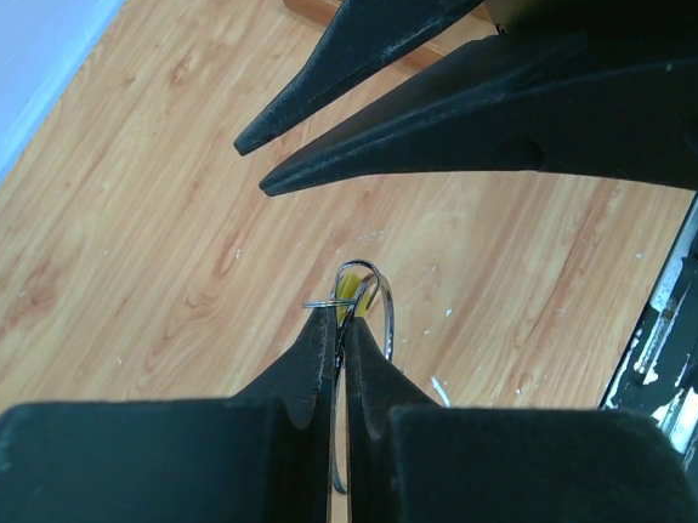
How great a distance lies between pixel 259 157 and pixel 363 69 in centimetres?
43.7

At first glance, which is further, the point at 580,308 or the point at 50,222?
the point at 50,222

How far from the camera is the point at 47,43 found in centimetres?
59.8

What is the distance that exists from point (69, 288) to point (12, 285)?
0.082 m

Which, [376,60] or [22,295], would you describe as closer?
[376,60]

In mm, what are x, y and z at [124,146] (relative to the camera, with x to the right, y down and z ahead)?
(-269, -138, 562)

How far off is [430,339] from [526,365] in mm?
82

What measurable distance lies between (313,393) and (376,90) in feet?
1.535

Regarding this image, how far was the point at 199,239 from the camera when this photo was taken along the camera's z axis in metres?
0.502

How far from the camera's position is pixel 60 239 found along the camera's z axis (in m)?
0.546

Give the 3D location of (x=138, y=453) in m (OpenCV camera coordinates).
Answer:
(-0.014, 0.013, 0.032)

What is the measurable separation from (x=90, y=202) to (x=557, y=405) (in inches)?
21.08

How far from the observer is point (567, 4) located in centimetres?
8.5

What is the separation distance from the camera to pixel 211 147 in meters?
0.532

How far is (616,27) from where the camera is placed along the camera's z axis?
7.5 cm

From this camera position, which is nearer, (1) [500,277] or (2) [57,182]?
(1) [500,277]

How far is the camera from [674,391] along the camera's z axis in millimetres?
368

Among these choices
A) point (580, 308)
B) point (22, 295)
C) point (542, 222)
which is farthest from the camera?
point (22, 295)

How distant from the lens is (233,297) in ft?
1.558

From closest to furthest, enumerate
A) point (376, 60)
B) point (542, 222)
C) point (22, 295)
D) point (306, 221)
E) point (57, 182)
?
point (376, 60) < point (542, 222) < point (306, 221) < point (22, 295) < point (57, 182)

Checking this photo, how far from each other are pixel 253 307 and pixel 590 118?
421mm

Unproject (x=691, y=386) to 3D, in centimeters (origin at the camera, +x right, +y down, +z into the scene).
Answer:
(26.5, 9.7, 36.6)

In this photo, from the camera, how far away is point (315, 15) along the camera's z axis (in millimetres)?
532
